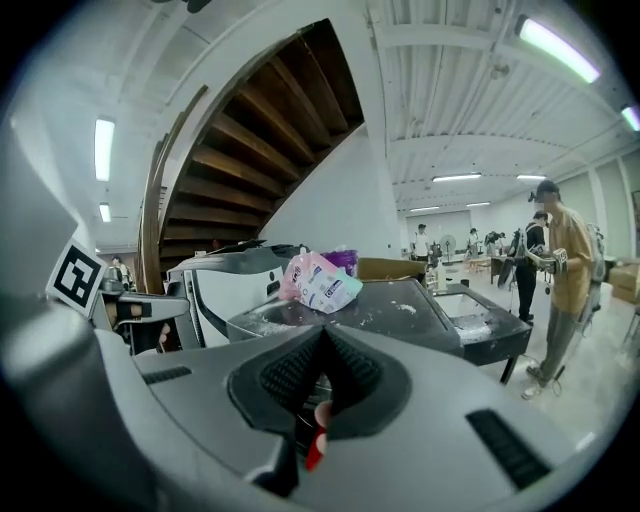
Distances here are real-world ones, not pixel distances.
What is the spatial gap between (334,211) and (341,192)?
233 millimetres

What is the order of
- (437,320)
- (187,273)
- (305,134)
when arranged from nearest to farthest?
(437,320) < (187,273) < (305,134)

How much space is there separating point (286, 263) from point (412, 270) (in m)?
0.99

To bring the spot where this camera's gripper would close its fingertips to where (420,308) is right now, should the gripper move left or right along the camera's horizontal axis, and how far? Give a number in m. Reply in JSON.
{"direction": "right", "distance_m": 0.257}

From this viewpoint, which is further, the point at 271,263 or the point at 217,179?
the point at 217,179

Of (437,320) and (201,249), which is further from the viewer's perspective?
(201,249)

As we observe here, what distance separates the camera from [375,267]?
3.704ft

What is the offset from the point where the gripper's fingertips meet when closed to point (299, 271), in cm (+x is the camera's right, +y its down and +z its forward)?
(-8.5, 1.0, 43.2)

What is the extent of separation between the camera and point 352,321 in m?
0.34

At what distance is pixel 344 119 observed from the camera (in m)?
1.28

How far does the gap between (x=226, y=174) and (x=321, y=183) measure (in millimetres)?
1021

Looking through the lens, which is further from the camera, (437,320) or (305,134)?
(305,134)

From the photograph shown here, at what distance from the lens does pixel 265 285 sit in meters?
0.74

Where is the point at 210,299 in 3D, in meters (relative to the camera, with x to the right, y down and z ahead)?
(-0.526, 0.210, 0.584)

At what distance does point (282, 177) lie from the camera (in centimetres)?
161.5

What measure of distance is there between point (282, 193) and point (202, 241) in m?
1.16

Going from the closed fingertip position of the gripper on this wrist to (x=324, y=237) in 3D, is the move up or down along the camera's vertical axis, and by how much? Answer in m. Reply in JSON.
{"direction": "up", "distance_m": 0.245}

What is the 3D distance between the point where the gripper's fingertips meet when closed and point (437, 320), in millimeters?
316

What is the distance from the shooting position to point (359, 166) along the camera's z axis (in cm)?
156.3

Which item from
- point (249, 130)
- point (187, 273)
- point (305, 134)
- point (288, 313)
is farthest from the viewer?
point (305, 134)

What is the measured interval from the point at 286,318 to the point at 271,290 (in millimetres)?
421

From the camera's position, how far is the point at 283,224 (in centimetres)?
189.6

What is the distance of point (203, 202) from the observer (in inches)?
47.16

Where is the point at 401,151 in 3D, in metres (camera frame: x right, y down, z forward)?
(1.227, -1.647, 2.006)

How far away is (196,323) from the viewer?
0.59 metres

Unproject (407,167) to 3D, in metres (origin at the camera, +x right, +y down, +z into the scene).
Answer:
(1.703, -1.789, 2.654)

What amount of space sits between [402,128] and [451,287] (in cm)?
210.0
